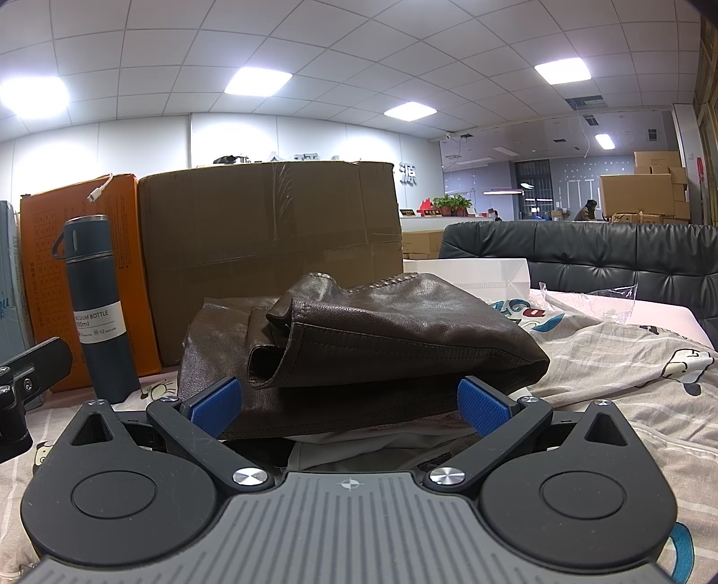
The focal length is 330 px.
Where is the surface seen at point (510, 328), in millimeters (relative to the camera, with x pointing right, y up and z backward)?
(102, -18, -194)

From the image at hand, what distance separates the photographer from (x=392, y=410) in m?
0.191

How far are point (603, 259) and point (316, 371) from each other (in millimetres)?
1451

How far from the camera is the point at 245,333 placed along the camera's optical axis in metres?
0.238

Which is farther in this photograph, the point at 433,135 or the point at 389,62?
the point at 433,135

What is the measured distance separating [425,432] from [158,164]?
12.880 ft

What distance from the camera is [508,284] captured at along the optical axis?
0.586 m

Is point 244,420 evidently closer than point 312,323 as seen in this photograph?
No

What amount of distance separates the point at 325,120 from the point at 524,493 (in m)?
4.818

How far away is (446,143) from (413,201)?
1.338m

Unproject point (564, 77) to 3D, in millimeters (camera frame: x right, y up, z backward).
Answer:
(2224, 2284, -2346)

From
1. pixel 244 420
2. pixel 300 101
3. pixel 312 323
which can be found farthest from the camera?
pixel 300 101

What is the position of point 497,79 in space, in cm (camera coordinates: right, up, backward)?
(161.8, 239.1, -280.4)

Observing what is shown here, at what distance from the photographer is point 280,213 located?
467 millimetres

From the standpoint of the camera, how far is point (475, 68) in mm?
2653

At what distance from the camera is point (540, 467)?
5.3 cm

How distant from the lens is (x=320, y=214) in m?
0.492

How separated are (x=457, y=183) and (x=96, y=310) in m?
6.166

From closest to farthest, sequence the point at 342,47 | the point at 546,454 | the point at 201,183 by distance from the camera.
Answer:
the point at 546,454
the point at 201,183
the point at 342,47

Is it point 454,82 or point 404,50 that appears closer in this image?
point 404,50

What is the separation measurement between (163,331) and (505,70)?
147.23 inches

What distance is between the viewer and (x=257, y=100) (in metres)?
3.252

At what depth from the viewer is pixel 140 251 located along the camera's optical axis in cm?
38.3
